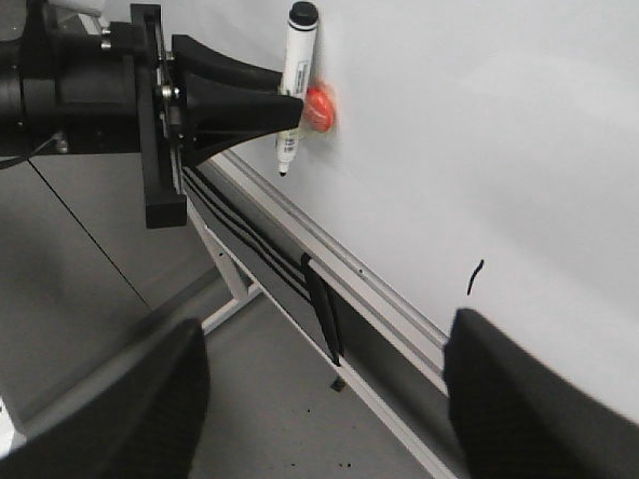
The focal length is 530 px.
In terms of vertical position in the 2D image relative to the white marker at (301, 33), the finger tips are further down.
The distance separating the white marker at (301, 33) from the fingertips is 19.8 centimetres.
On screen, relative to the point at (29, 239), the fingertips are lower.
